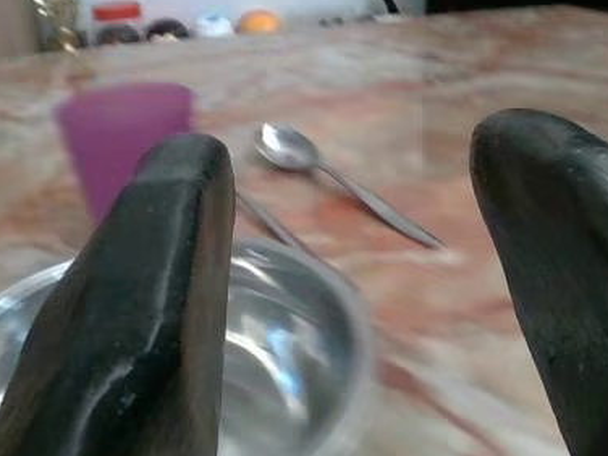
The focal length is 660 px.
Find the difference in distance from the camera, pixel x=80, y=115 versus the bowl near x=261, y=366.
7.8 cm
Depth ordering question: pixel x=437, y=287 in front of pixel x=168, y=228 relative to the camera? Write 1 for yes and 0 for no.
0
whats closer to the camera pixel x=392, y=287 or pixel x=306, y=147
pixel x=392, y=287
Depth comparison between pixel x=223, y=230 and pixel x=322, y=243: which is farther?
pixel x=322, y=243
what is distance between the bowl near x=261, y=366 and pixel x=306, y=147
23.5 cm
